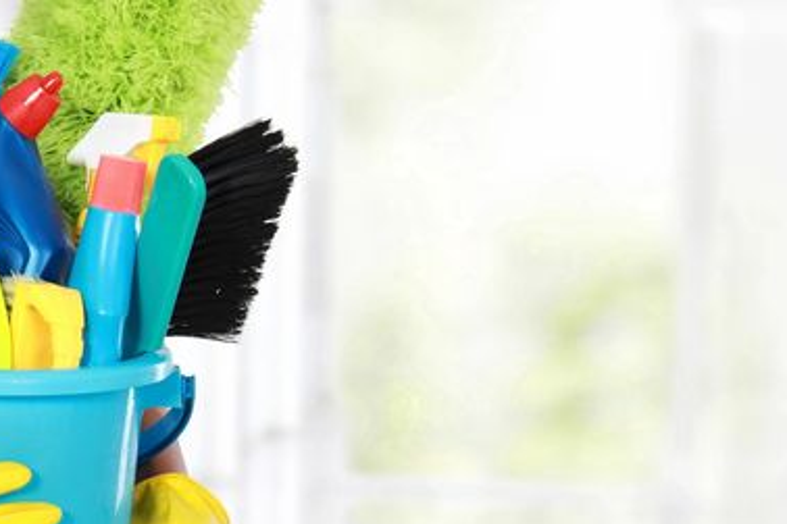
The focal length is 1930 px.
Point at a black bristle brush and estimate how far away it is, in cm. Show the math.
Location: (234, 229)
Edges: (202, 337), (265, 119)
Apparent size = √((265 - 202)² + (337 - 119)²) = 227 px
Actual size ≈ 15.4 cm
Distance = focal length · actual size / apparent size = 1930 · 15.4 / 227 = 130.9 cm
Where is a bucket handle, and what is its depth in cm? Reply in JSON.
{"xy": [146, 396], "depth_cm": 122.3}
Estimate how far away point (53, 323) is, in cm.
110.8
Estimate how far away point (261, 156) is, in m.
1.282
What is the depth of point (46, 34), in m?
1.395
